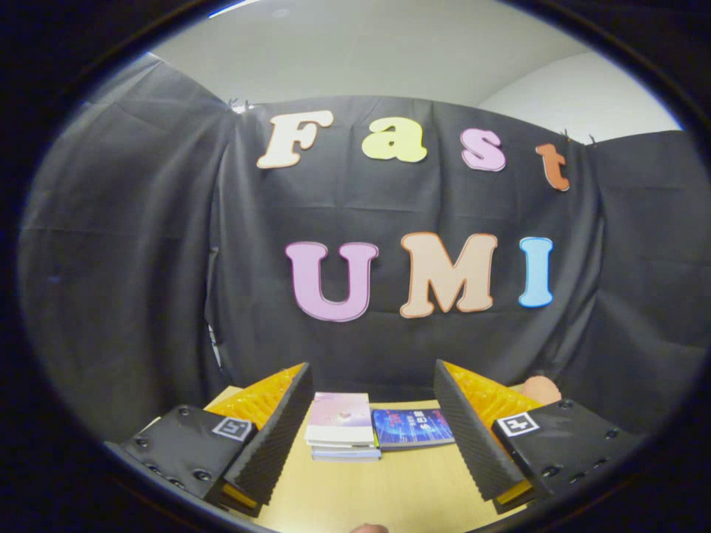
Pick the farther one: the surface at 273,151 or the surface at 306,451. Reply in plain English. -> Of the surface at 273,151 and the surface at 306,451, the one farther from the camera is the surface at 273,151.
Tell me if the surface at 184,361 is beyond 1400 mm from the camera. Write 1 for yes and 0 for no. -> 0
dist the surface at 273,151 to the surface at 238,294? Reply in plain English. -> Between the surface at 273,151 and the surface at 238,294, the distance is 636 mm.
